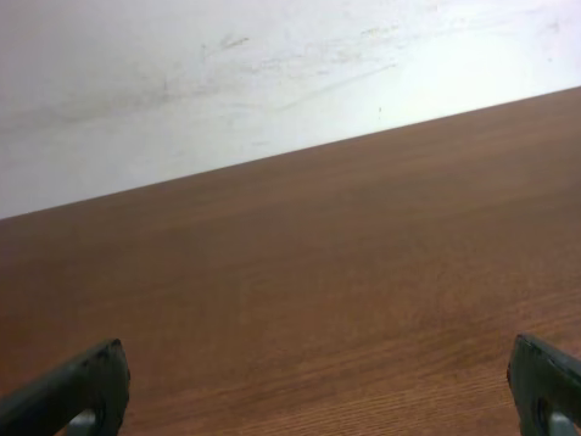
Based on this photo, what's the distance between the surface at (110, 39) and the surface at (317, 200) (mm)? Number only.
345
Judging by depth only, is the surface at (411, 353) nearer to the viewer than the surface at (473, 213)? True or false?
true
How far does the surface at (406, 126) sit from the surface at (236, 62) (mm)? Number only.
268
